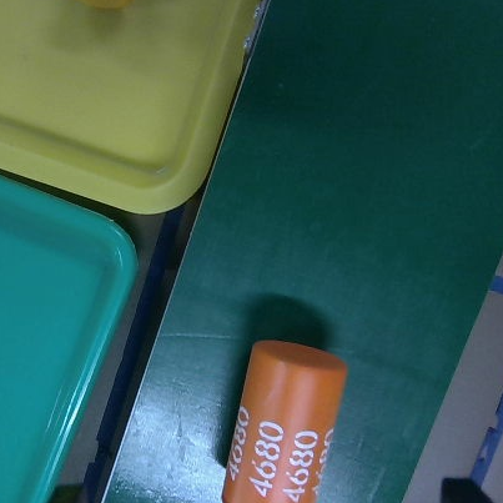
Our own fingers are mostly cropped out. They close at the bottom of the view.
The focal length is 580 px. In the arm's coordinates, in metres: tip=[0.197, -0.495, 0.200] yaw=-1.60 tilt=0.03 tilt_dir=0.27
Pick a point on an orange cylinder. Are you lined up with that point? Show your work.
Orange cylinder: at (293, 380)
Spot straight below the gripper: (247, 393)
Gap right in the picture ≈ 0.021 m
Gap up in the picture ≈ 0.010 m
Picture right, in the arm's axes = (cos(yaw), sin(yaw)) = (cos(-1.60), sin(-1.60)) = (-0.029, -1.000)
Picture up, in the arm's axes = (-sin(yaw), cos(yaw)) = (1.000, -0.029)
Move = gap right × picture right + gap up × picture up = 0.021 × (-0.029, -1.000) + 0.010 × (1.000, -0.029) = (0.009, -0.021) m
Target = tip + move = (0.197, -0.495) + (0.009, -0.021) = (0.206, -0.516) m
Distance to move = √(0.009² + (-0.021)²) = 0.023 m
Lined up (within 0.02 m)? 0.023 ≥ 0.02, so no
